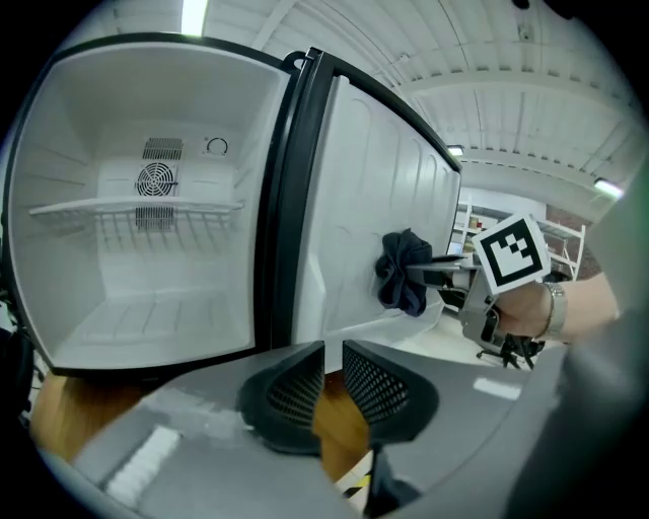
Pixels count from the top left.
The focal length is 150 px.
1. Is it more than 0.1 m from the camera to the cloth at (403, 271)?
yes
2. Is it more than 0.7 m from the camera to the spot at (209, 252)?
no
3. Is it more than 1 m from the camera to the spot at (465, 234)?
yes
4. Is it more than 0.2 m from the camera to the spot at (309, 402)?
no
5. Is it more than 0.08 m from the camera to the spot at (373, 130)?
yes
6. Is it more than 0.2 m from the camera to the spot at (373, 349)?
no
